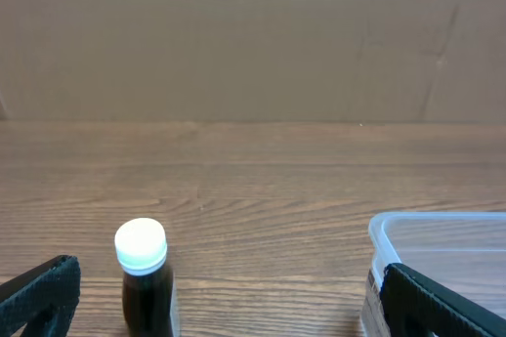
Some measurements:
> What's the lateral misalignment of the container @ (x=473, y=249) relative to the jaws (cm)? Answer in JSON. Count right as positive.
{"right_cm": 18.4}
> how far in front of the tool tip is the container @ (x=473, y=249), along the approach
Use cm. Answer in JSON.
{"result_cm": 11.4}
